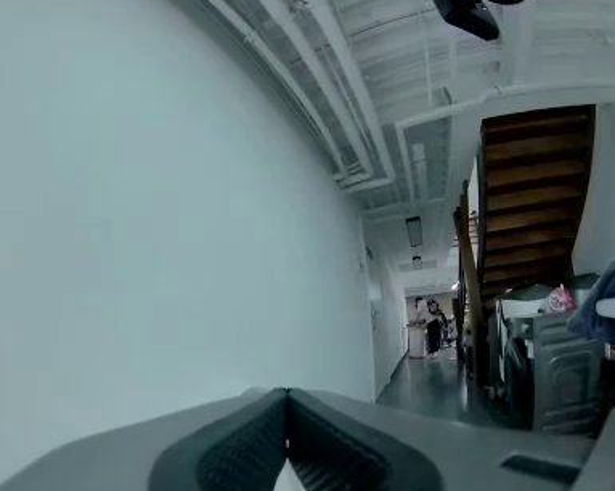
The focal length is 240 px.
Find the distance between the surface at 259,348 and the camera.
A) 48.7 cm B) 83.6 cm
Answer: B
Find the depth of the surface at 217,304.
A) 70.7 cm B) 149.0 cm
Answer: A
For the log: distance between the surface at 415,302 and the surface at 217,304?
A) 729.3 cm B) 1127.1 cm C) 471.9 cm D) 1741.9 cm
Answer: C
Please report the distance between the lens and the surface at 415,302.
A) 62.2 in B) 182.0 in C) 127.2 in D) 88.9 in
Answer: B
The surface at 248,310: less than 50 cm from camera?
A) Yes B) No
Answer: B
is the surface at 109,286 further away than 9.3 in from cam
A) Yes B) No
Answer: A
